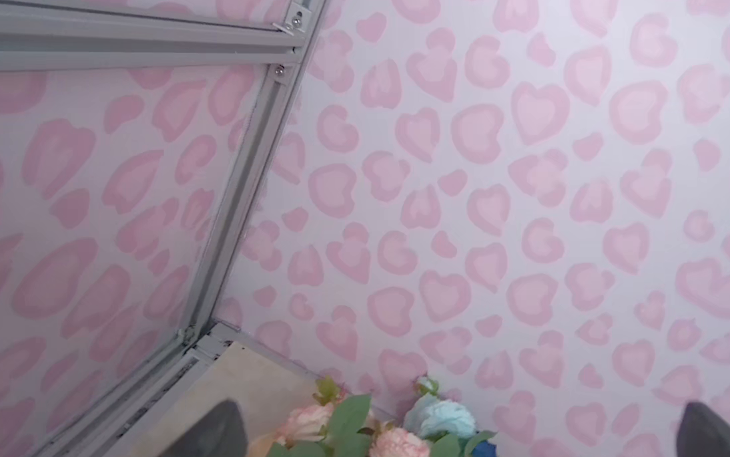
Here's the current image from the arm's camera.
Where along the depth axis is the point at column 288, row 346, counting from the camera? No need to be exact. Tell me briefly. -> 72 centimeters from the camera.
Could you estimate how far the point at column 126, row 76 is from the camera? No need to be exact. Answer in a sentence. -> The camera is 39 centimeters from the point at column 126, row 76.
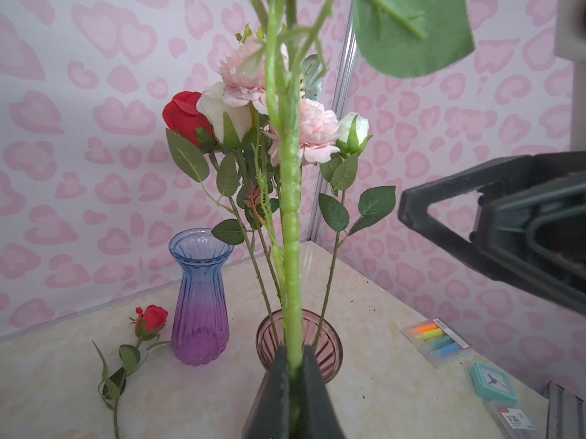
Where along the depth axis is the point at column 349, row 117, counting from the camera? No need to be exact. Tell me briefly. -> 34 centimeters from the camera.
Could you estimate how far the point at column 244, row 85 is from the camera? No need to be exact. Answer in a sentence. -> The camera is 21 centimeters from the point at column 244, row 85.
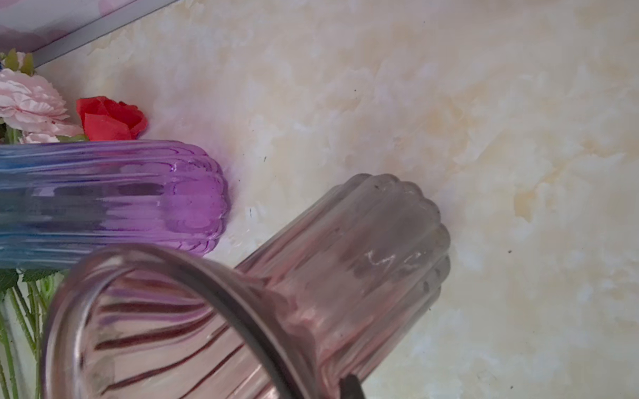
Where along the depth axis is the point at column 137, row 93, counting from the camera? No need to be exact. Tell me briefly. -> 37 centimeters from the camera.
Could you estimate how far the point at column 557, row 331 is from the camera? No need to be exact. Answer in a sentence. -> The camera is 24 centimeters from the point at column 557, row 331.
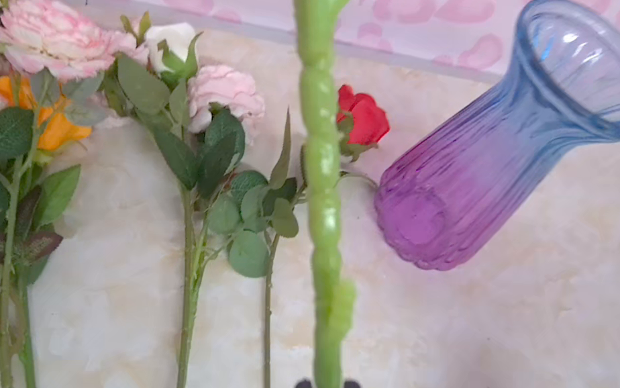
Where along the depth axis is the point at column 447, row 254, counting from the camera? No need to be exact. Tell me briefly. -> 38 centimeters from the camera.
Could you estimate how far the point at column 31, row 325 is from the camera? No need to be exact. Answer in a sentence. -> The camera is 31 centimeters from the point at column 31, row 325.
